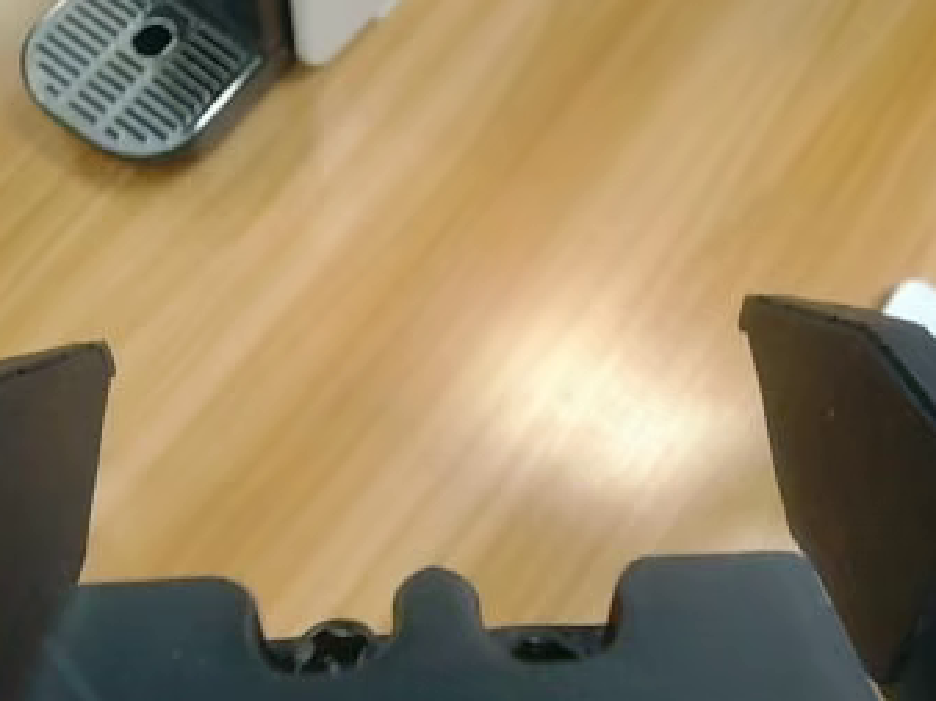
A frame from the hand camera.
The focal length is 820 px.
Planning a pinch grasp: is the drip tray narrower than the 6in finger gap? Answer: Yes
What's the camera depth reading for the drip tray? Roughly is fine. Answer: 13in
